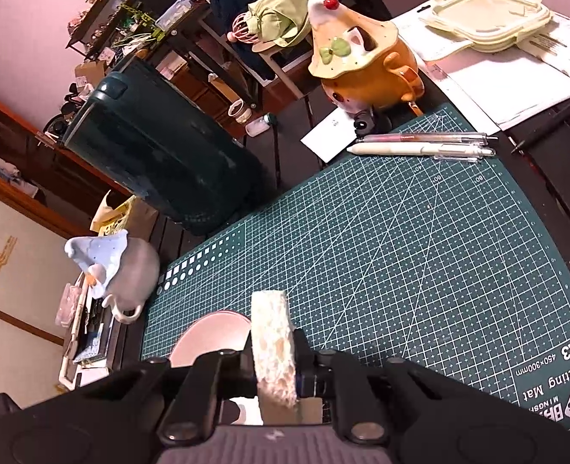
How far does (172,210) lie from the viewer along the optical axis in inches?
15.72

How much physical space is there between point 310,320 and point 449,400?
0.190m

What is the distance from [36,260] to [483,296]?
209.8cm

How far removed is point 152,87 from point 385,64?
0.220 m

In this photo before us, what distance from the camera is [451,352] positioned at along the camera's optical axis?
0.166 metres

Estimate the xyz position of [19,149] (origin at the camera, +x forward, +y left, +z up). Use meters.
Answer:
(2.065, 2.380, 0.833)

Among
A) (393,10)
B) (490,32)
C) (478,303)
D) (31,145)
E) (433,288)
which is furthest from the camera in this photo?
(31,145)

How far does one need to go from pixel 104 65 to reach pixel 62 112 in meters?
0.565

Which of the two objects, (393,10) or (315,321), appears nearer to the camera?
(315,321)

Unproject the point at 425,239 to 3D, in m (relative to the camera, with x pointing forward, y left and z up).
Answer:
(0.219, -0.104, -0.004)

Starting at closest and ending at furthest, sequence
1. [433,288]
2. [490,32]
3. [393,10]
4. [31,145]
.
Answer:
[433,288]
[490,32]
[393,10]
[31,145]

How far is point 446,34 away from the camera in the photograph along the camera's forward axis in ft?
0.934

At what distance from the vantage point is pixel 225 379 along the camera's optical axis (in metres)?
0.089

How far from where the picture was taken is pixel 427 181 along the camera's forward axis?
24.4cm

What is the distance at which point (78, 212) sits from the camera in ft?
8.779

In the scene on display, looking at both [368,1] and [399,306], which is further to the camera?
[368,1]

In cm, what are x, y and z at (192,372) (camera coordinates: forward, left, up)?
(7.9, 2.5, -3.8)

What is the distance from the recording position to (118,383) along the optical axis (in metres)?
0.067

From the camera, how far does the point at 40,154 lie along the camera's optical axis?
2163 millimetres

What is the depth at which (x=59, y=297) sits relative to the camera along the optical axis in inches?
59.87

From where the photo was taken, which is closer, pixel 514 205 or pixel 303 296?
pixel 514 205

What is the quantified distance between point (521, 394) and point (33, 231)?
222.7 cm

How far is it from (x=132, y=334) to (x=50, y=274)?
163.1cm
